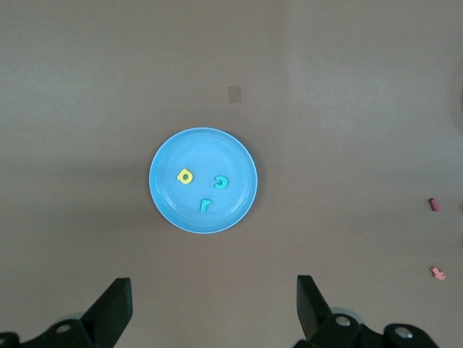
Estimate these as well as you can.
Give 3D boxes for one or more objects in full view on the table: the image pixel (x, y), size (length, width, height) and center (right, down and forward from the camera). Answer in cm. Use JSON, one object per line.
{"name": "blue plate", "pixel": [202, 180], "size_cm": [19.3, 19.3, 2.0], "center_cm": [-5.1, 1.3, 52.9]}

